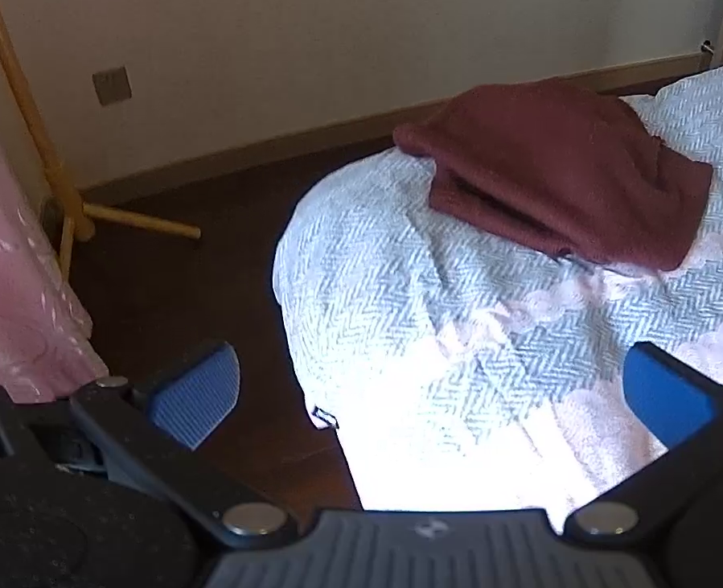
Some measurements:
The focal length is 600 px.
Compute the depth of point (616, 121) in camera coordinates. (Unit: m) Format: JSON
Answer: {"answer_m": 0.600}
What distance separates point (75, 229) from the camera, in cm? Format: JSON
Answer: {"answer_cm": 123.3}
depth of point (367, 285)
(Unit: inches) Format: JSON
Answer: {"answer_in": 20.2}
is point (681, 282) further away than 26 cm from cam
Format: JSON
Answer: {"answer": true}
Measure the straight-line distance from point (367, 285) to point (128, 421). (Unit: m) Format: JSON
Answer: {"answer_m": 0.427}
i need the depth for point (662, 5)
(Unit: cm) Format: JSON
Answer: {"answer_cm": 160.2}
